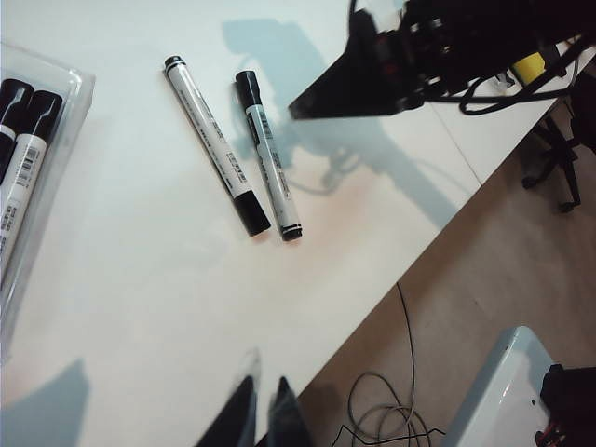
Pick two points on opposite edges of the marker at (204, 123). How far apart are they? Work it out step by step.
Actual size ≈ 14.3 cm
Edge pixels: (170, 57), (261, 231)
Size in pixels = √((261 − 170)² + (231 − 57)²) = 196 px
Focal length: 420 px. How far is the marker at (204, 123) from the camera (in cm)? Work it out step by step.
Distance = focal length × actual size ÷ size in pixels = 420 × 14.3 ÷ 196 = 30.6 cm
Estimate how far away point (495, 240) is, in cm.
191.1
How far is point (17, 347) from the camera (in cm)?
21.0
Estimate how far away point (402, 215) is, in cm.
42.6
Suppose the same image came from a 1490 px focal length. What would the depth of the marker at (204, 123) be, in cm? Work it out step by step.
Distance = focal length × actual size ÷ size in pixels = 1490 × 14.3 ÷ 196 = 108.7 cm
